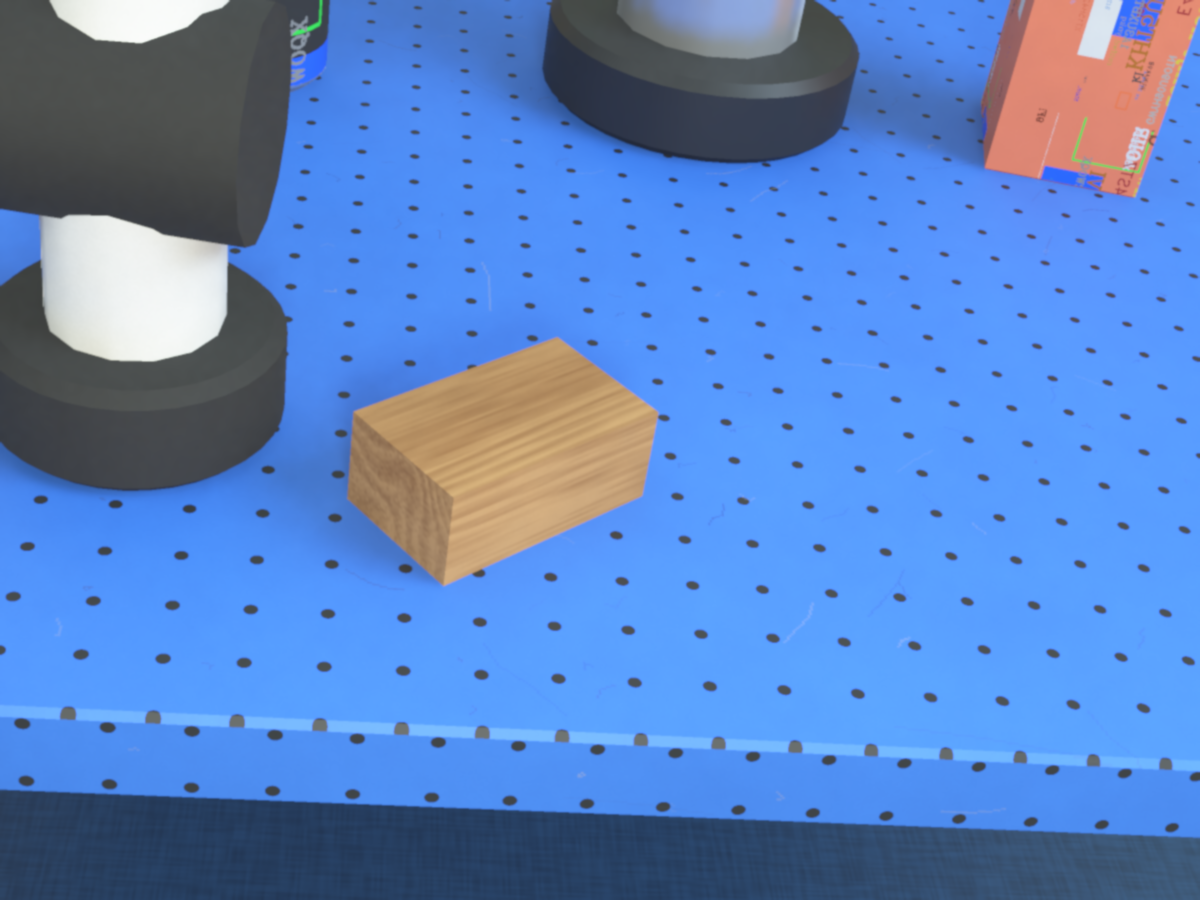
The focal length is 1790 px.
- What distance is the block located at (499, 457) from the camera at in inches?
- 19.5 in.
- What's the depth of pixel (319, 672) in this frame in inches?
- 18.2 in.
- camera to pixel (601, 451) distance pls
Use inches.
- 20.2 in.
- 40 in — is pixel (81, 250) closer than that to the camera? Answer yes or no.
- Yes.
- Let me know how far beyond pixel (51, 70) pixel (530, 384) sits along the viewing direction. Use inches.
- 3.0 in.
- I'd like the distance from the camera to pixel (898, 698). Use inches.
- 19.1 in.
- Could you check if pixel (217, 456) is closer to the camera than 9 in? Answer yes or no.
- No.
